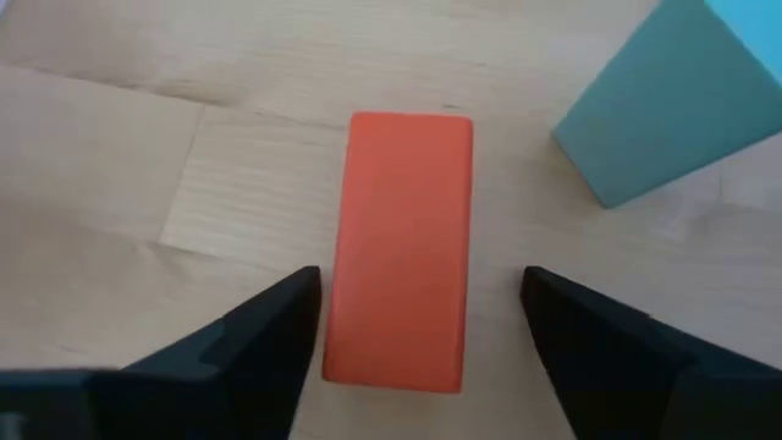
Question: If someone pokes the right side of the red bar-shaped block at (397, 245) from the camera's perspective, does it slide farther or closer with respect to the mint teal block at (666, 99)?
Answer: Farther.

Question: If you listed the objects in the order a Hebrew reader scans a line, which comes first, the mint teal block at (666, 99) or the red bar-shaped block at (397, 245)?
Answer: The mint teal block.

